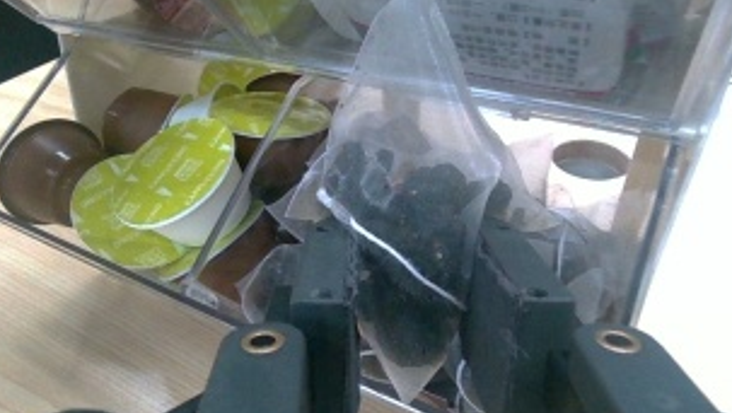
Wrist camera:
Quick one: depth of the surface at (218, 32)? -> Around 0.187 m.
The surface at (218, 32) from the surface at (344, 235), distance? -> It's about 0.127 m.
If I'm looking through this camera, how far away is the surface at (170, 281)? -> That's 0.207 m.
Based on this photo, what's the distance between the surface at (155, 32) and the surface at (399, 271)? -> Roughly 0.167 m in a straight line.
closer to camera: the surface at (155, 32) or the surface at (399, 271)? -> The surface at (399, 271) is nearer.
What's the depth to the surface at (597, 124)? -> It's roughly 0.141 m from the lens.
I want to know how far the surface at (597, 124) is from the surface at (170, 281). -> I get 0.162 m.
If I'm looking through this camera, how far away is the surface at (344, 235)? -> Its depth is about 0.091 m.
